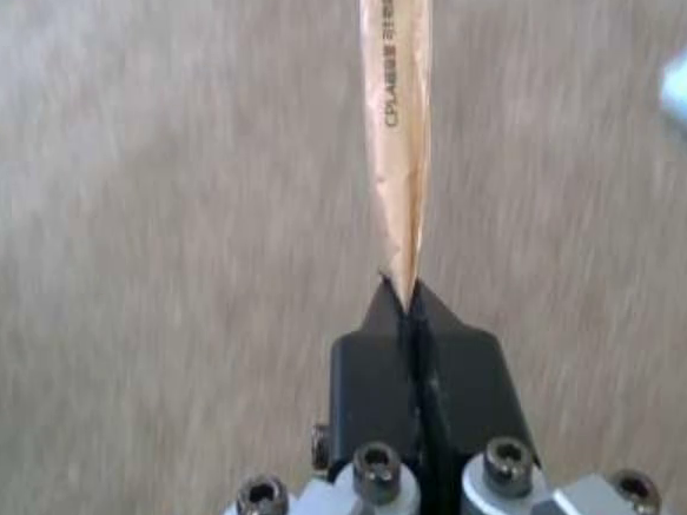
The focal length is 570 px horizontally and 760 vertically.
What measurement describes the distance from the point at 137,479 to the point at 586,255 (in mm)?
190

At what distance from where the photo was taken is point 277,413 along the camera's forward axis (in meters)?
0.222

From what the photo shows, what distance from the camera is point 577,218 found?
24.3 cm

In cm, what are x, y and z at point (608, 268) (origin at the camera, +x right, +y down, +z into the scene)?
(10.6, 0.3, 22.7)

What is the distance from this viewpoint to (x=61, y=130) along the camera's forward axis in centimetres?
35.0

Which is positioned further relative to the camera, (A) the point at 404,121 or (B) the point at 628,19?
(B) the point at 628,19

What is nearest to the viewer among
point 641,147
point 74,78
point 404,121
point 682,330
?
point 404,121

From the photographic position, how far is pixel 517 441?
0.320ft

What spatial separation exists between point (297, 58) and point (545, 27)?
0.139m

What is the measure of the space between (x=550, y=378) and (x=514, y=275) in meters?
0.039

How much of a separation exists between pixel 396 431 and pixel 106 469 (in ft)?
0.549

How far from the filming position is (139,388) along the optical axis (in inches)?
9.61

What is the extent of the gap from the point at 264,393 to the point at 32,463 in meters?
0.102

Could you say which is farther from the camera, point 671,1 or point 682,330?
point 671,1

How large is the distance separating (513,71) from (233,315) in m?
0.171

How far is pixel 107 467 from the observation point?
0.740 feet

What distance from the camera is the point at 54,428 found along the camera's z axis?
24.6cm

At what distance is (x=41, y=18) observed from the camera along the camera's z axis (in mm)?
424

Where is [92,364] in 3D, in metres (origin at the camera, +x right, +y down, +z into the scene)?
(-0.114, 0.037, 0.261)

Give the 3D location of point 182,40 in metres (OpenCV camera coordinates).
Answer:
(-0.102, -0.103, 0.377)

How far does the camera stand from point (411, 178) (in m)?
0.131

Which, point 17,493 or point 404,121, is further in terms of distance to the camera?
point 17,493

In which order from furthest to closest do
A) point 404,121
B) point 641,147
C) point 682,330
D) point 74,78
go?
1. point 74,78
2. point 641,147
3. point 682,330
4. point 404,121
